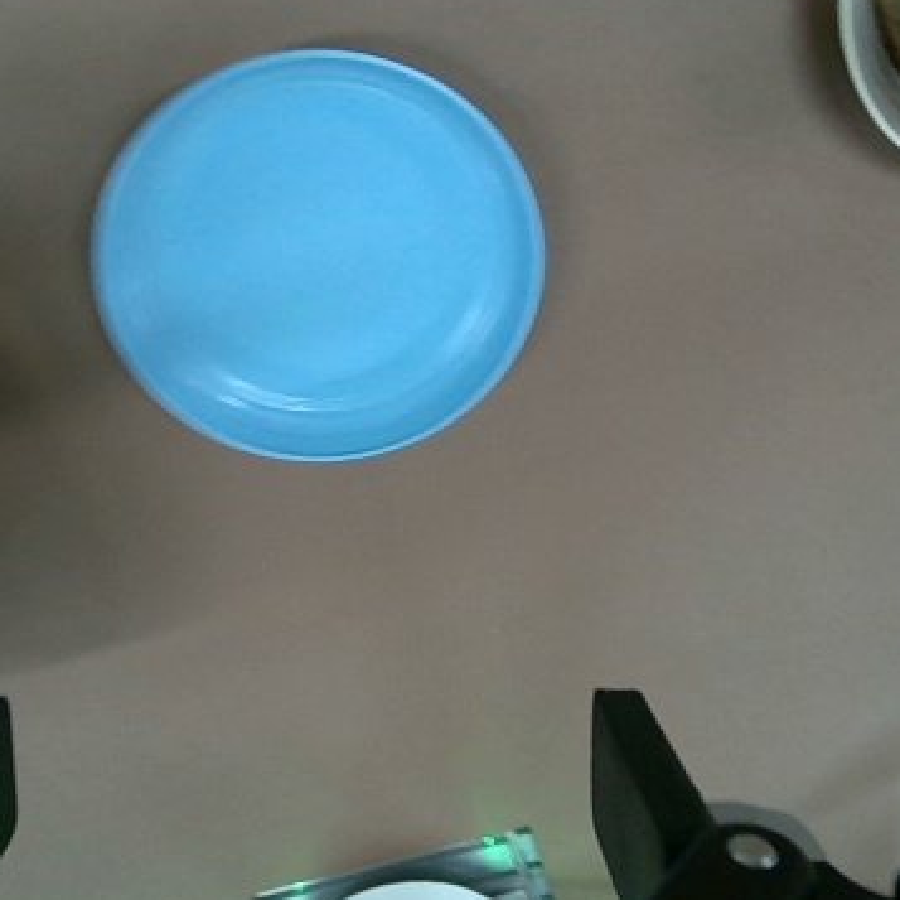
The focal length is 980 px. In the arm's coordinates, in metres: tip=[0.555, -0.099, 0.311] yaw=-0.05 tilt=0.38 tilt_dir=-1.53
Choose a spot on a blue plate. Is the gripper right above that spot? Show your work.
Blue plate: pixel (321, 228)
Spot straight below the gripper: (318, 171)
Offset right in the image: about 0.000 m
Offset up in the image: about -0.027 m
Image right, in the arm's axes = (cos(yaw), sin(yaw)) = (cos(-0.05), sin(-0.05)) = (0.999, -0.050)
Image up, in the arm's axes = (-sin(yaw), cos(yaw)) = (0.050, 0.999)
Move = offset right * image right + offset up * image up = 0.000 * (0.999, -0.050) + (-0.027) * (0.050, 0.999) = (-0.001, -0.027) m
Target = tip + move = (0.555, -0.099) + (-0.001, -0.027) = (0.554, -0.126) m
Distance to move = sqrt((-0.001)^2 + (-0.027)^2) = 0.027 m
Lined up (within 0.02 m)? 0.027 >= 0.02, so no
